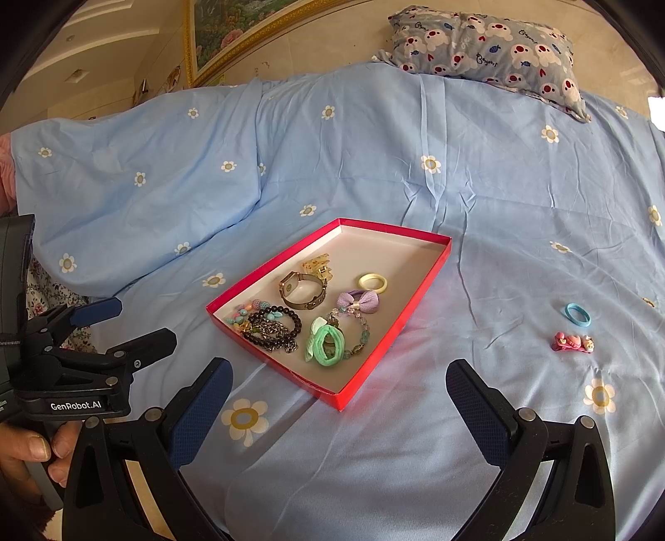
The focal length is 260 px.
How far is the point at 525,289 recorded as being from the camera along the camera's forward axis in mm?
274

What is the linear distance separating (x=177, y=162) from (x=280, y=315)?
26.78 inches

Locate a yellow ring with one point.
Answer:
(373,282)

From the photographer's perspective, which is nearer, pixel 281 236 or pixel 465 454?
pixel 465 454

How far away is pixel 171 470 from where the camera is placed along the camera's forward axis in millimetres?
40

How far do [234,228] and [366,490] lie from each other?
700 millimetres

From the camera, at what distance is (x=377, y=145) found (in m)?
0.544

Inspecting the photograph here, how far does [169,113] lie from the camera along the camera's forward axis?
577 millimetres

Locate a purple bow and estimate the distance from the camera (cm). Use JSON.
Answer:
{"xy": [361, 300], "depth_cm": 28.2}

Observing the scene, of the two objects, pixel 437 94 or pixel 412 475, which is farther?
pixel 437 94

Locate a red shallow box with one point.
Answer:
(432, 266)

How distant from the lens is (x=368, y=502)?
4.61 inches

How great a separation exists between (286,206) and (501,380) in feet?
2.183

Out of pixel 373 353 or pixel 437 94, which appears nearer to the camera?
pixel 373 353

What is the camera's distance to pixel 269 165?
2.468ft

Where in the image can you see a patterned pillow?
(486, 45)

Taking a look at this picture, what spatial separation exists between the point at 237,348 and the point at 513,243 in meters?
0.446

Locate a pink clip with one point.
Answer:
(573, 343)

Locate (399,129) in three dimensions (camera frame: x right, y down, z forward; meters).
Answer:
(0.142, -0.361, 0.501)

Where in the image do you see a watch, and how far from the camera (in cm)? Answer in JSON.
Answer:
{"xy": [303, 291], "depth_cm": 33.3}

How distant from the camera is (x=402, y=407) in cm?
18.2

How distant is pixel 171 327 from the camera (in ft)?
1.103

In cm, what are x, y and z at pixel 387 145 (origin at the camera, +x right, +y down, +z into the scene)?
(11.6, -32.8, 52.9)
